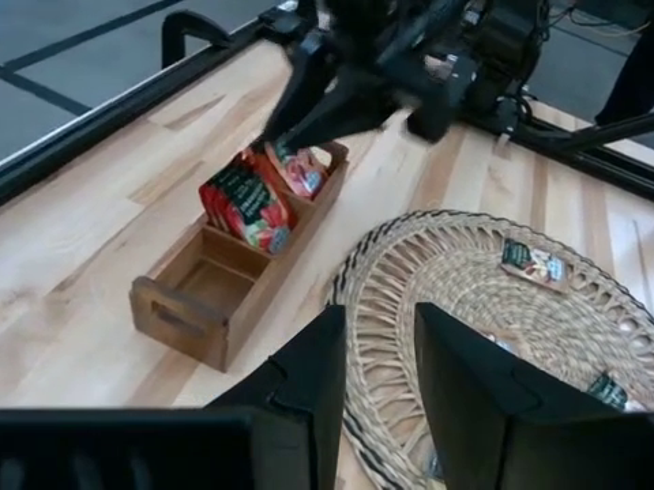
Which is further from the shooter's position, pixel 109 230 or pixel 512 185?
pixel 512 185

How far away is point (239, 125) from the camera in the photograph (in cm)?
53.6

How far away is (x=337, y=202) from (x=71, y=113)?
163.4 centimetres

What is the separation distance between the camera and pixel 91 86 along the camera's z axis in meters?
1.847

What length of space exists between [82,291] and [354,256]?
23.2 cm

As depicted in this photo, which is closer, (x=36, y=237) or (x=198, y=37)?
(x=36, y=237)

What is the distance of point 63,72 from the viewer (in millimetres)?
1868

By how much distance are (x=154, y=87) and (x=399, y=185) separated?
31.3cm

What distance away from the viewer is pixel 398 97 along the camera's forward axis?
31.8cm

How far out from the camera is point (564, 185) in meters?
0.606

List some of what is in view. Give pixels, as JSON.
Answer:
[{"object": "small wooden tray", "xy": [199, 294]}]

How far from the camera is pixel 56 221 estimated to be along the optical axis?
383 millimetres

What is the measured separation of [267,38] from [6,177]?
1.504ft

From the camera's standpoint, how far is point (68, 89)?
1.799 meters

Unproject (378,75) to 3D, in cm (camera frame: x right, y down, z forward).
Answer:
(3.7, -12.1, 31.4)

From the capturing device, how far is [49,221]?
0.381 metres

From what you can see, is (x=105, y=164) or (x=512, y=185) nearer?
(x=105, y=164)

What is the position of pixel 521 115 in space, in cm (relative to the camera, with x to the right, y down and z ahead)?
(29.6, -19.8, 66.1)
